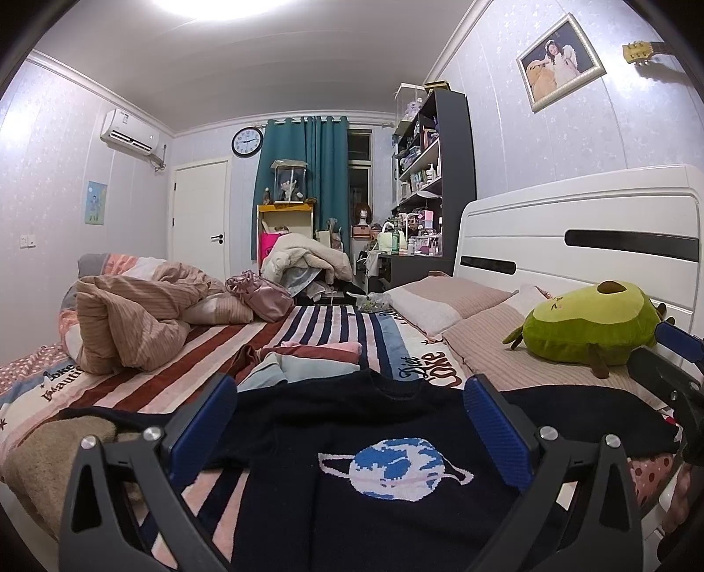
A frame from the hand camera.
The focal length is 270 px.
- range to the striped cloth bedspread at pixel (326, 326): 113 centimeters
- glossy white headboard (x, y): (572, 229)
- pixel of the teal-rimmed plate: Not visible
- point (305, 360) depth from viewpoint: 55 centimeters
- the dark knitted sweater at pixel (352, 440) z-depth: 41 centimeters
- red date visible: Nope
- depth to point (174, 449): 6 centimeters
